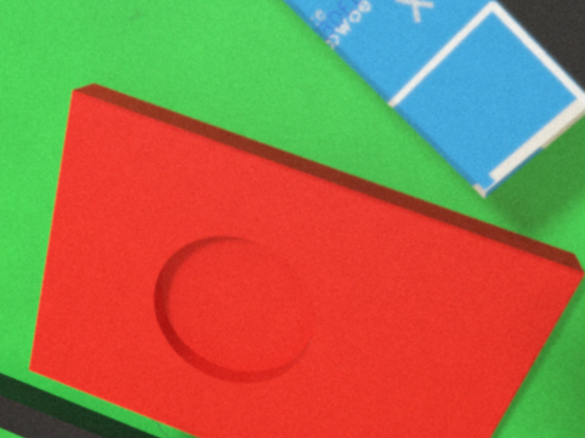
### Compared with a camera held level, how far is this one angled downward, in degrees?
67

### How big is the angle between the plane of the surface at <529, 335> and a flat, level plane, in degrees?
0

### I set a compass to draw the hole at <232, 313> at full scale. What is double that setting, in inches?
1.2

